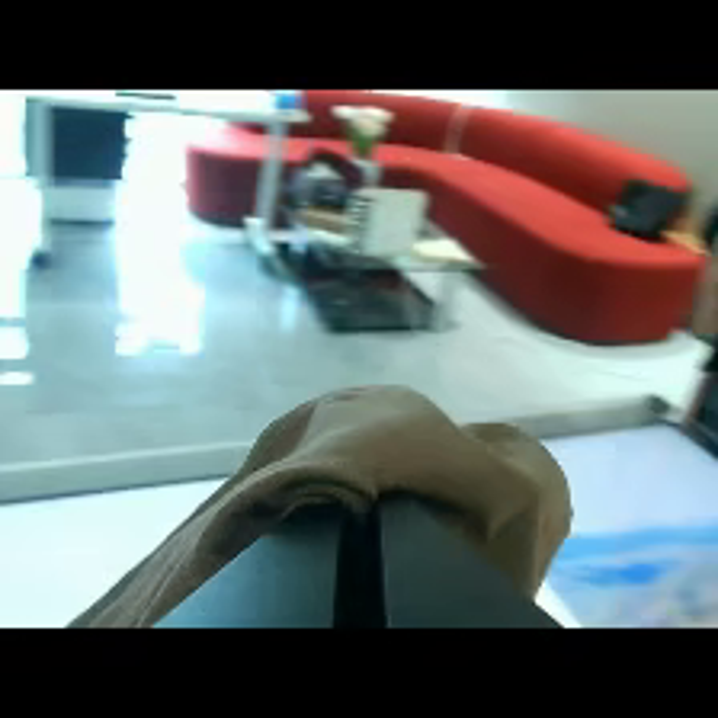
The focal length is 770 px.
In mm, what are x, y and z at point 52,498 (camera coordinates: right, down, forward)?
(-372, 167, 1010)

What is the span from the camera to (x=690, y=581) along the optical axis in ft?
3.177

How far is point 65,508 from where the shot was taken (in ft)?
3.254

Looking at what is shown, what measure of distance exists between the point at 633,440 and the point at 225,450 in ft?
2.178

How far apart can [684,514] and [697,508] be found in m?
0.031

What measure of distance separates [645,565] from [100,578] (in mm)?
675

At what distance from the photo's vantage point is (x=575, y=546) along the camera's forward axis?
3.315 feet

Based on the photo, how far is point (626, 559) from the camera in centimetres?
99.5

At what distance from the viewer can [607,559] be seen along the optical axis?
992mm

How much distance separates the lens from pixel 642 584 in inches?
37.56

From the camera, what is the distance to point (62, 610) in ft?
2.734

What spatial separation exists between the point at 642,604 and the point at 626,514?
179mm

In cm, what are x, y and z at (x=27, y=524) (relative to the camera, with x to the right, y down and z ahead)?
(-38.4, 19.0, 95.5)

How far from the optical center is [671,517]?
3.552ft

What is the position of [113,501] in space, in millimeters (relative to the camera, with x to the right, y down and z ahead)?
(-293, 172, 1014)

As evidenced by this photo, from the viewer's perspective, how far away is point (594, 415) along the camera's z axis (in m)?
1.323

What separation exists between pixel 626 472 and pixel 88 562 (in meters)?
0.789

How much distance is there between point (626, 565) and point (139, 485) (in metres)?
0.651
